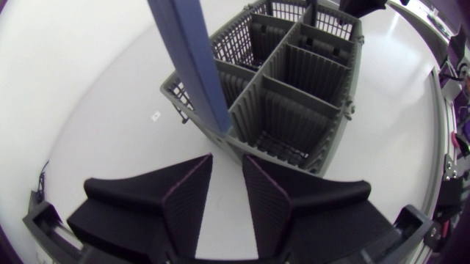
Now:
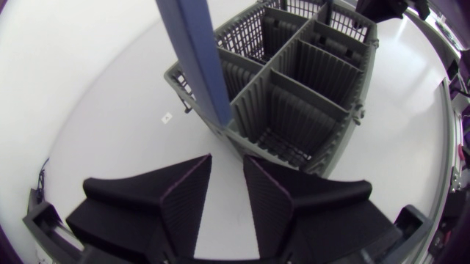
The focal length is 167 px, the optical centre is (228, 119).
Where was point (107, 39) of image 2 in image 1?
[102, 45]
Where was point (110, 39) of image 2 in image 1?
[105, 45]
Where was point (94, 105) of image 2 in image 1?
[91, 108]
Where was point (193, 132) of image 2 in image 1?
[178, 127]
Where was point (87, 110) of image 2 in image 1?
[85, 113]
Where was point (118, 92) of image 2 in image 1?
[113, 95]
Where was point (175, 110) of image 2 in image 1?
[164, 108]
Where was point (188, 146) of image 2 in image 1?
[174, 140]
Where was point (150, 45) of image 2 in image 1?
[143, 51]
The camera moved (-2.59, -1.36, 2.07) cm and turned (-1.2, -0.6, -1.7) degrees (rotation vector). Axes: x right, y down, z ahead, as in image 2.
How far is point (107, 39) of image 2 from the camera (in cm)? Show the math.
In image 1: (102, 45)
Lens distortion: too large to triangulate
Depth by eye ≈ 38.1 cm
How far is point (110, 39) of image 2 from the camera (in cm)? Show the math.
In image 1: (105, 45)
Lens distortion: too large to triangulate
Depth by eye ≈ 38.9 cm
